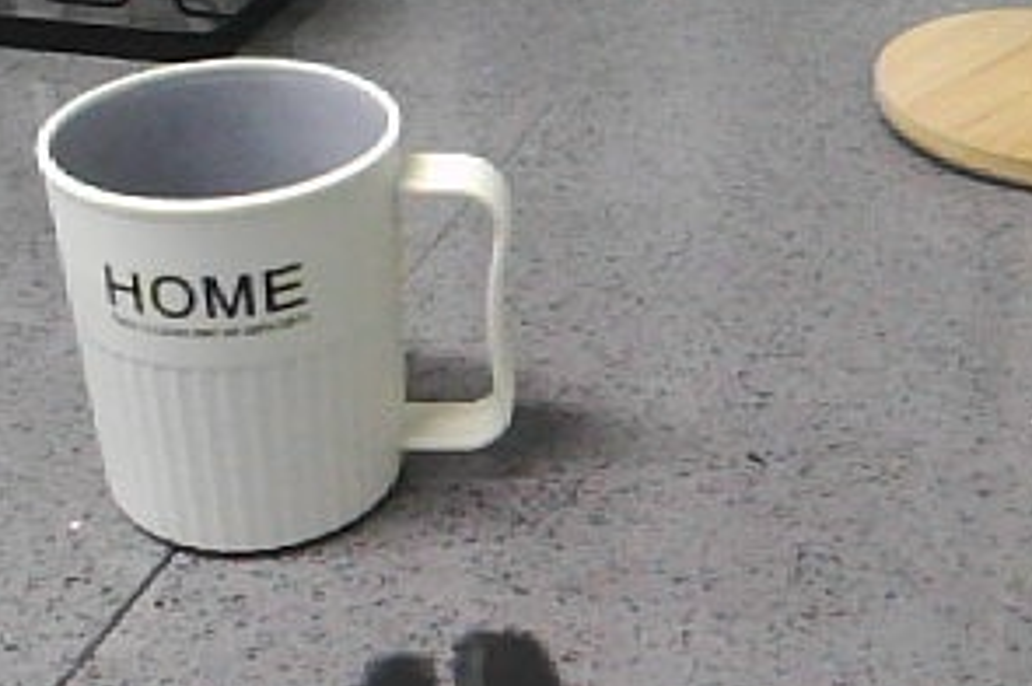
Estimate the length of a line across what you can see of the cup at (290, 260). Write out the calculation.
True size ≈ 11.5 cm
Edge pixels: (248, 60), (345, 522)
Size in the image = √((345 - 248)² + (522 - 60)²) = 472 px
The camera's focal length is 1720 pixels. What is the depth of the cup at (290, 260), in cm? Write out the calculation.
Distance from the camera = focal length · true size / size in the image = 1720 · 11.5 / 472 = 41.9 cm
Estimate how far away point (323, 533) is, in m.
0.42
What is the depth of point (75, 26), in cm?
68.8
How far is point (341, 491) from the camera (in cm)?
41.2
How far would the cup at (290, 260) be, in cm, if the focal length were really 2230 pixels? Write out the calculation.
Distance from the camera = focal length · true size / size in the image = 2230 · 11.5 / 472 = 54.3 cm
